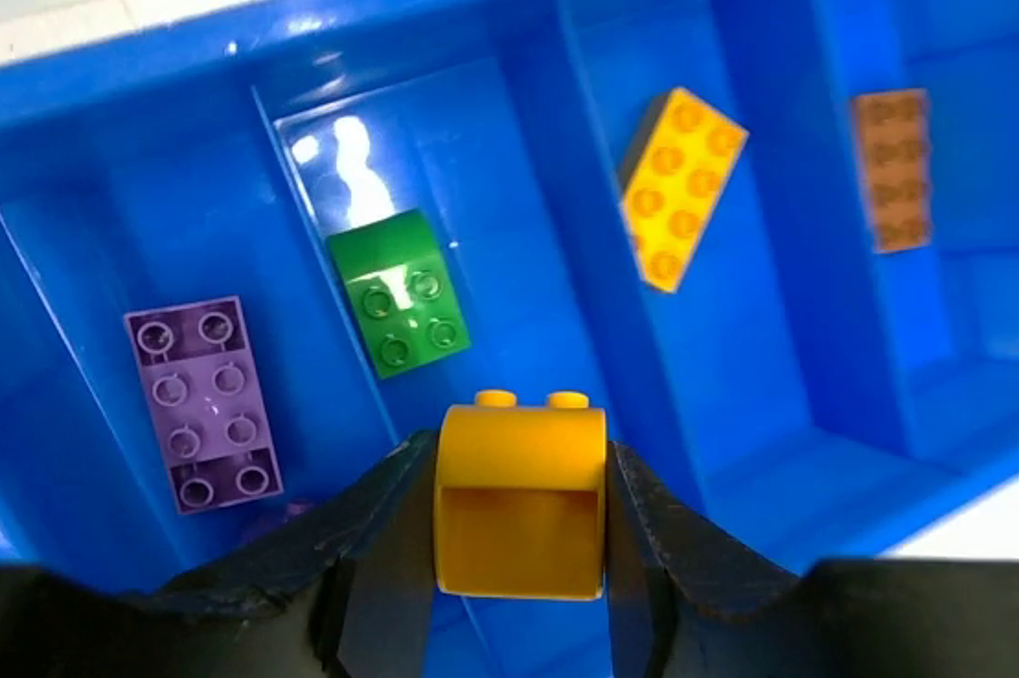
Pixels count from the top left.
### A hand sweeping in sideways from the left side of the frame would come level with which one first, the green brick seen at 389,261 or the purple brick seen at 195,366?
The purple brick.

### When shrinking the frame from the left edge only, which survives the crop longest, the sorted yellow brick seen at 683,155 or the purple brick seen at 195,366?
The sorted yellow brick.

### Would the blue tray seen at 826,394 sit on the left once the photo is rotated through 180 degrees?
Yes.

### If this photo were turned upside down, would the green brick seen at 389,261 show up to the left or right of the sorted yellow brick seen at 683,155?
Right.

